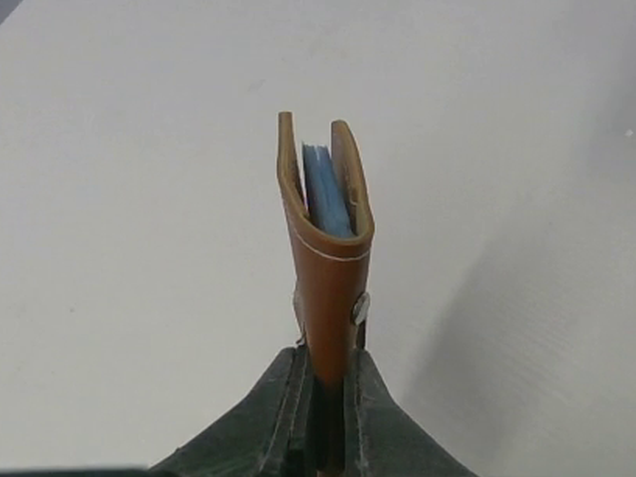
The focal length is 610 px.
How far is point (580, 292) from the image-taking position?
0.303 meters

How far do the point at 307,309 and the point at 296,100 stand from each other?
29.8 cm

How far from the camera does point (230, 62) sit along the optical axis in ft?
1.384

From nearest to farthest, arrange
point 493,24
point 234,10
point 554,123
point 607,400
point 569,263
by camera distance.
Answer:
1. point 607,400
2. point 569,263
3. point 554,123
4. point 493,24
5. point 234,10

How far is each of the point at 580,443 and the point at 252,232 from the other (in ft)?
0.694

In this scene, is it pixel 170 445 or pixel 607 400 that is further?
pixel 170 445

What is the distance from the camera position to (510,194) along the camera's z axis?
1.099 feet

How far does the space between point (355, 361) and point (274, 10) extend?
359 millimetres

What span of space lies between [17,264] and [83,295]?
2.24 inches

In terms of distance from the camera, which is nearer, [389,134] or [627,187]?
[627,187]

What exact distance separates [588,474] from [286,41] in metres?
0.319

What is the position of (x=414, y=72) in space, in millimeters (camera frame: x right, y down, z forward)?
(60, -102, 383)

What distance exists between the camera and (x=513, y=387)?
29.2 cm

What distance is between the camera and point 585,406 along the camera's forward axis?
11.05 inches

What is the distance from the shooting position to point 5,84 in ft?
1.540

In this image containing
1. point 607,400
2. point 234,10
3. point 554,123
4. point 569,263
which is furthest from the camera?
point 234,10

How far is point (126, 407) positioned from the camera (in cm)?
33.9

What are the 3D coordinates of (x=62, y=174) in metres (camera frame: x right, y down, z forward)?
(-0.169, -0.041, 0.419)

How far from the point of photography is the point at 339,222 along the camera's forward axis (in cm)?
11.4

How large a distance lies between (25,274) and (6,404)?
82 mm

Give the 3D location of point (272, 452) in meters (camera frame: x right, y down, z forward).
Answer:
(-0.006, 0.029, 0.080)

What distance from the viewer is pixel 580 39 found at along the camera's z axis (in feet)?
1.195

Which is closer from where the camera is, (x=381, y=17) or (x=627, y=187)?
(x=627, y=187)
